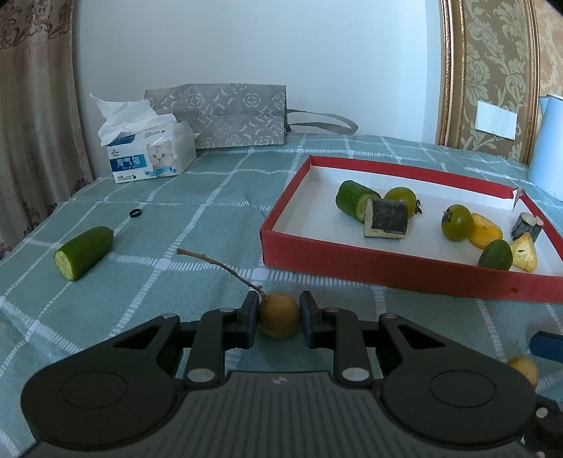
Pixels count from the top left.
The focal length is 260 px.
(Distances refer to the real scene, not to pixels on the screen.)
1. dist the point at <394, 310> to the point at <171, 430>? Roughly is fine.
0.16 m
2. Depth-wise, how much farther is the point at <132, 319> than the point at <171, 430>? Roughly is fine.
0.12 m
3. Which one's nearer, the point at <394, 310> or the point at <414, 83>?
the point at <394, 310>
4. For the log: distance between the point at <286, 202> and the point at <414, 83>? Roughly is fine.
0.67 m
5. Estimate how far from the lens the point at <243, 24> is. Roughly is fine.
0.57 m
6. Work out how far the point at <286, 202> is from the camera's viewpoint. Roughly is fine.
0.25 m
7. how far away is the point at <234, 209> from the camera in this shot
Roughly is fine.
0.28 m
